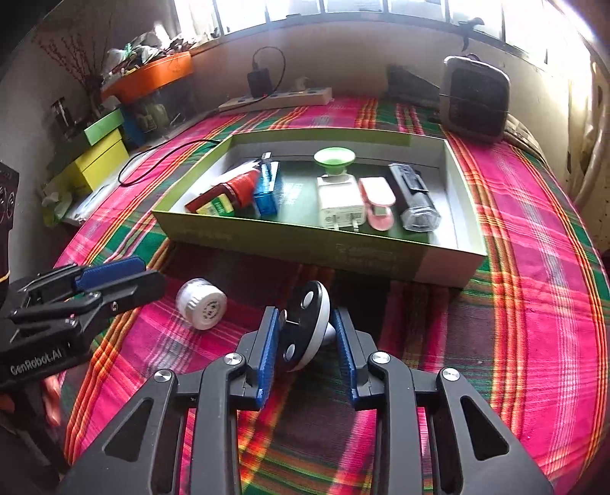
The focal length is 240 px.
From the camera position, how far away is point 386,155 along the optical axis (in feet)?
0.708

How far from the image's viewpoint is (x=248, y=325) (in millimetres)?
134

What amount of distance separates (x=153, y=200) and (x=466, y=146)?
435 millimetres

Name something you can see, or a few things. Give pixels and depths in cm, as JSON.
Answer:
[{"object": "black round disc", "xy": [305, 328], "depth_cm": 9.9}]

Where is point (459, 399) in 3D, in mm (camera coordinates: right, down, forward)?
(48, 44, 50)

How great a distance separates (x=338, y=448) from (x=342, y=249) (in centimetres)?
10.8

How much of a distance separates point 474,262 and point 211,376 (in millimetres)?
138

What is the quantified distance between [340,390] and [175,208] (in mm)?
198

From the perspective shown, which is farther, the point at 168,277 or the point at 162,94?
the point at 162,94

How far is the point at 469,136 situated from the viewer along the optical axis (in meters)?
0.265

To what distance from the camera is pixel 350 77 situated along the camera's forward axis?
0.415 metres

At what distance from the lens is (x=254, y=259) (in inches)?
6.49

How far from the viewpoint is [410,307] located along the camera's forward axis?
0.127m

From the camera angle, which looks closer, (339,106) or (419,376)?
(419,376)

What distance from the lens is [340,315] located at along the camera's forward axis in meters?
0.106

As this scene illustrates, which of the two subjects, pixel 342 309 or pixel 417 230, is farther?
pixel 417 230

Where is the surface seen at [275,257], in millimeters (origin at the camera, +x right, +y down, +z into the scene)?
(-19, 1, 160)

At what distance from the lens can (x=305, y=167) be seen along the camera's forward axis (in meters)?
0.233
